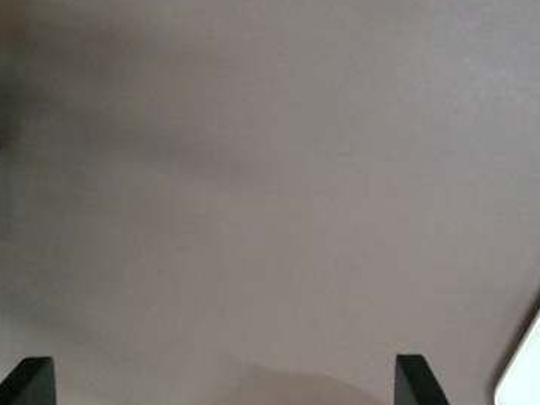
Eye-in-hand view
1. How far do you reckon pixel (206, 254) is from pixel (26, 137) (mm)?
about 195 mm
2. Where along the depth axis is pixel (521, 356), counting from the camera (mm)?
about 545 mm
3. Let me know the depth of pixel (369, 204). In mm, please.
about 520 mm
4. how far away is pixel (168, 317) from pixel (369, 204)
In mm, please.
about 220 mm
